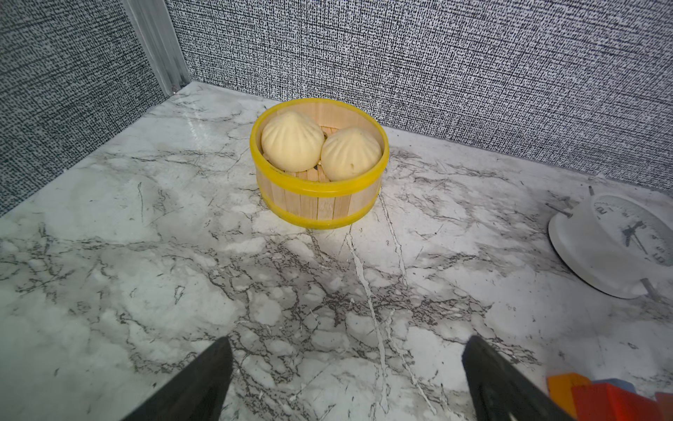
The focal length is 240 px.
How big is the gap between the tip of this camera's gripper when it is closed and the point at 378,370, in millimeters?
130

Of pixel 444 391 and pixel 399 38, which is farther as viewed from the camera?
pixel 399 38

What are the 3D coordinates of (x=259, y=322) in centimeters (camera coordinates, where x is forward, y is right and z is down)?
(21.0, -7.8, 8.9)

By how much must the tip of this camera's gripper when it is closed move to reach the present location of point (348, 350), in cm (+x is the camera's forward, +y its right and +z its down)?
(11.1, 0.3, 5.9)

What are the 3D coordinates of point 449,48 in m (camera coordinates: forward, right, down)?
(0.370, 0.162, -0.247)

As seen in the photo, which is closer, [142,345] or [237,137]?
[142,345]

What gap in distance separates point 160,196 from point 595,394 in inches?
17.02

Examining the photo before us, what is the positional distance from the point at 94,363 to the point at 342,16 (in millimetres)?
477

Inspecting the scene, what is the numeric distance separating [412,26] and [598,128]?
357mm

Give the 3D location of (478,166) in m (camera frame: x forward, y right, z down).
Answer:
(0.387, 0.217, -0.076)

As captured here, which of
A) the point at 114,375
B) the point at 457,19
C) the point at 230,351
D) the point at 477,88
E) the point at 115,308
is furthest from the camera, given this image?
the point at 477,88

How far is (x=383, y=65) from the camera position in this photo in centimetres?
40.2

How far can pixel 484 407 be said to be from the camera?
80mm

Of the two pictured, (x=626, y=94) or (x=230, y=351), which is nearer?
(x=230, y=351)

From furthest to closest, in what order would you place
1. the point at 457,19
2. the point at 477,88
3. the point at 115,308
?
1. the point at 477,88
2. the point at 457,19
3. the point at 115,308

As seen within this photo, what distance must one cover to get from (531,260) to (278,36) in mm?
493

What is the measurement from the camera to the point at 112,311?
20.1cm

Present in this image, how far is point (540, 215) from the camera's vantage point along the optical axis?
33.5 centimetres

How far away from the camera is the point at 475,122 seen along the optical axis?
1.423 ft

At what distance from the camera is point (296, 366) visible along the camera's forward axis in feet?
0.64

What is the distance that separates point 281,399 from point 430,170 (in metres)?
0.33

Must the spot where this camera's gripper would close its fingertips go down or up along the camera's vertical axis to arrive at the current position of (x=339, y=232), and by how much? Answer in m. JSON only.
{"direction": "up", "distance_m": 0.033}

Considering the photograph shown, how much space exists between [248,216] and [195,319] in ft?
0.36

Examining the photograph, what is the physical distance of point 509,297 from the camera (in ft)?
0.83

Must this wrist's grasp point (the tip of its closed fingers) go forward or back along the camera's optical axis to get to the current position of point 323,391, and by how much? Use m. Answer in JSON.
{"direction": "forward", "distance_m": 0.092}

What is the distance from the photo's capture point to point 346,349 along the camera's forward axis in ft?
0.67

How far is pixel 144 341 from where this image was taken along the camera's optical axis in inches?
7.54
